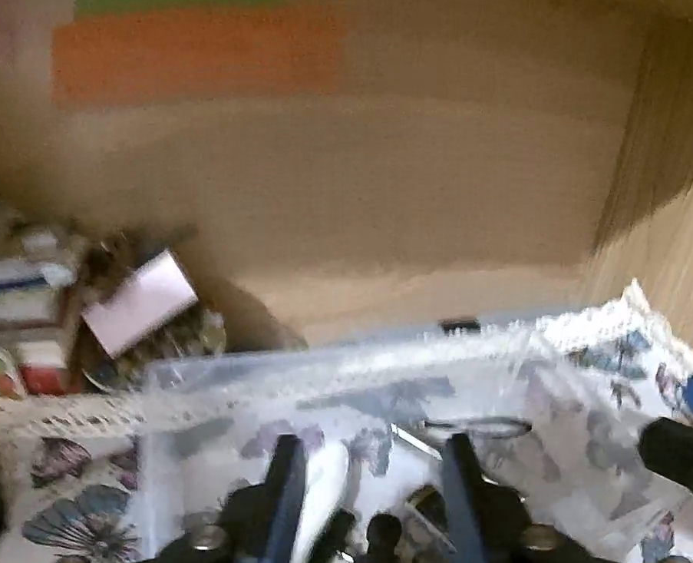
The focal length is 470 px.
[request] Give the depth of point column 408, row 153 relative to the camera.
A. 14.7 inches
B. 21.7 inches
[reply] A
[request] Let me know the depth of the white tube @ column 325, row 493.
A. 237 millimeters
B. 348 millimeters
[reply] A
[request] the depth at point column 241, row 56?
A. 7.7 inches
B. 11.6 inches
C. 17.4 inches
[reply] B
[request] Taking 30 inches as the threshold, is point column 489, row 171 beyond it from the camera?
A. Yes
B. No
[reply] B
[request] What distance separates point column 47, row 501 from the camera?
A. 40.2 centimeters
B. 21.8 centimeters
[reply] B
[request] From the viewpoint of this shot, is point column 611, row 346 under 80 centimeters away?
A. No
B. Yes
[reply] B
